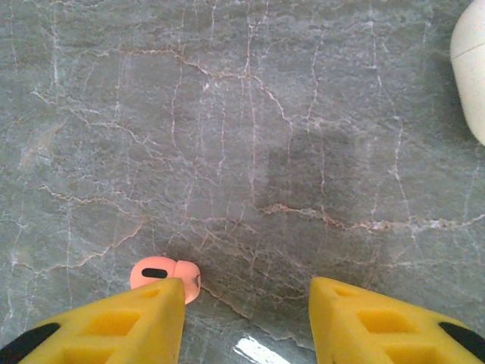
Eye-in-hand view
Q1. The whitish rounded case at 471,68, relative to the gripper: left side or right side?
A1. right

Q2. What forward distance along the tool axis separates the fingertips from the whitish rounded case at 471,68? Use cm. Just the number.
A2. 0.8

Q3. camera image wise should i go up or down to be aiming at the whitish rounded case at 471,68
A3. up

